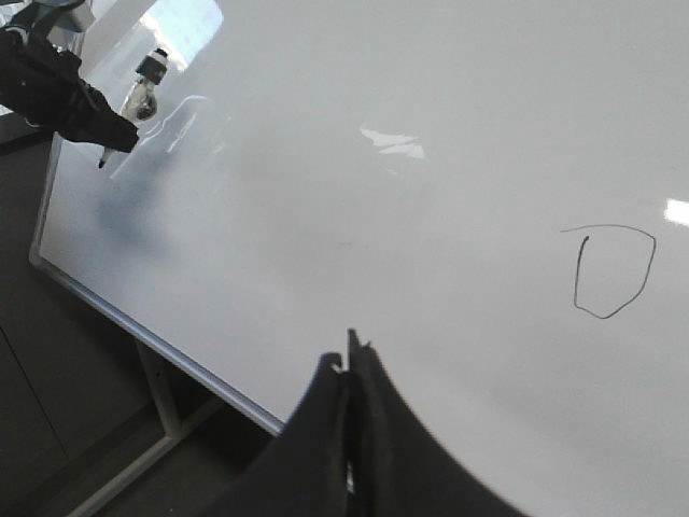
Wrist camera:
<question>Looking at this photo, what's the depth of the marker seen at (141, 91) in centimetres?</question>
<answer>about 55.7 centimetres</answer>
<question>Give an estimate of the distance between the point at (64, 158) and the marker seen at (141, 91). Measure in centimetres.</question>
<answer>about 28.3 centimetres</answer>
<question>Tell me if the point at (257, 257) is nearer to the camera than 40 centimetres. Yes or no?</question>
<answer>no</answer>
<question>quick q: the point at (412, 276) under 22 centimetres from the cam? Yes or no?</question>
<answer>no</answer>
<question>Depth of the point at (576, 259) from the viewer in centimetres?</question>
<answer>about 38.4 centimetres</answer>
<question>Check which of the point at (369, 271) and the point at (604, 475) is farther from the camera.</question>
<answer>the point at (369, 271)</answer>
